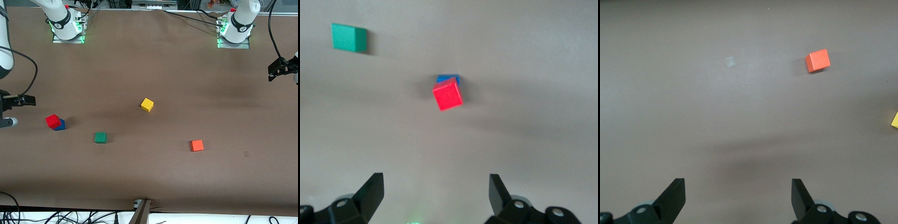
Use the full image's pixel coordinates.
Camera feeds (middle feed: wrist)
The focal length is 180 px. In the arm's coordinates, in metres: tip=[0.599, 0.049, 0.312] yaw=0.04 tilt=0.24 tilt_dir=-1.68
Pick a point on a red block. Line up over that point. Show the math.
Red block: at (447, 94)
Where the gripper would land: (447, 104)
Gap right in the picture ≈ 0.001 m
Gap up in the picture ≈ 0.022 m
Picture right, in the arm's axes = (cos(yaw), sin(yaw)) = (cos(0.04), sin(0.04)) = (0.999, 0.040)
Picture up, in the arm's axes = (-sin(yaw), cos(yaw)) = (-0.040, 0.999)
Move = gap right · picture right + gap up · picture up = 0.001 · (0.999, 0.040) + 0.022 · (-0.040, 0.999) = (0.000, 0.022) m
New position = tip + move = (0.599, 0.049) + (0.000, 0.022) = (0.599, 0.071) m
Distance to move = √(0.000² + 0.022²) = 0.022 m
Already lined up (within 0.02 m)? 0.022 ≥ 0.02, so no
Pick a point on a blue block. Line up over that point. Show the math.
Blue block: at (442, 78)
Where the gripper would land: (447, 104)
Gap right in the picture ≈ -0.012 m
Gap up in the picture ≈ 0.045 m
Picture right, in the arm's axes = (cos(yaw), sin(yaw)) = (cos(0.04), sin(0.04)) = (0.999, 0.040)
Picture up, in the arm's axes = (-sin(yaw), cos(yaw)) = (-0.040, 0.999)
Move = gap right · picture right + gap up · picture up = -0.012 · (0.999, 0.040) + 0.045 · (-0.040, 0.999) = (-0.014, 0.044) m
New position = tip + move = (0.599, 0.049) + (-0.014, 0.044) = (0.585, 0.093) m
Distance to move = √((-0.014)² + 0.044²) = 0.046 m
Already lined up (within 0.02 m)? 0.046 ≥ 0.02, so no
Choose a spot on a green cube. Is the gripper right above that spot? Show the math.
Green cube: at (349, 38)
Where the gripper would land: (447, 104)
Gap right in the picture ≈ -0.200 m
Gap up in the picture ≈ 0.132 m
Picture right, in the arm's axes = (cos(yaw), sin(yaw)) = (cos(0.04), sin(0.04)) = (0.999, 0.040)
Picture up, in the arm's axes = (-sin(yaw), cos(yaw)) = (-0.040, 0.999)
Move = gap right · picture right + gap up · picture up = -0.200 · (0.999, 0.040) + 0.132 · (-0.040, 0.999) = (-0.205, 0.124) m
New position = tip + move = (0.599, 0.049) + (-0.205, 0.124) = (0.394, 0.173) m
Distance to move = √((-0.205)² + 0.124²) = 0.240 m
Lined up (within 0.02 m)? 0.240 ≥ 0.02, so no
